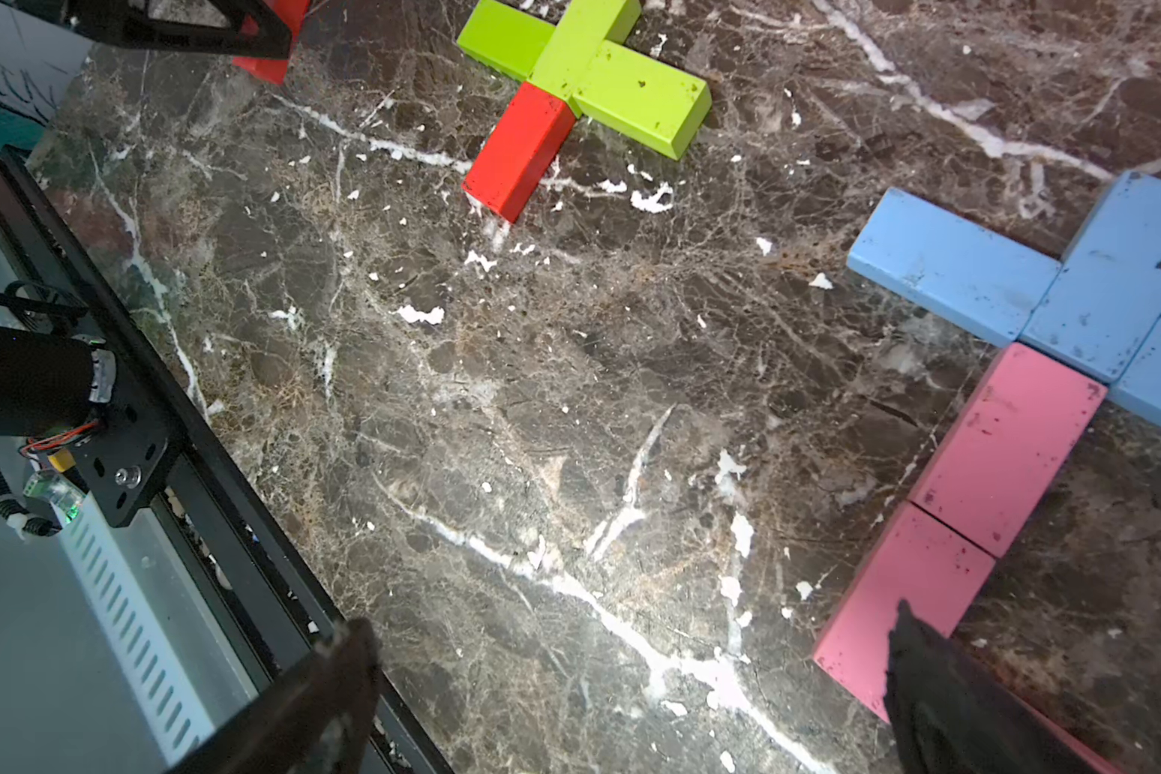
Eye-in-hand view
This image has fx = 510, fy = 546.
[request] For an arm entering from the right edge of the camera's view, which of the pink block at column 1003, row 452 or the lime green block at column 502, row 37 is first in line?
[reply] the pink block
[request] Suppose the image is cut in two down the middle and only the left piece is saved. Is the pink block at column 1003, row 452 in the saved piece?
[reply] no
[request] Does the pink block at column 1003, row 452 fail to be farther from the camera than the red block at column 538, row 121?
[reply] yes
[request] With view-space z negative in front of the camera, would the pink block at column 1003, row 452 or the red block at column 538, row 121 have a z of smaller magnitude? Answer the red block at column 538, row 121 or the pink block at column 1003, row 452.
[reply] the pink block
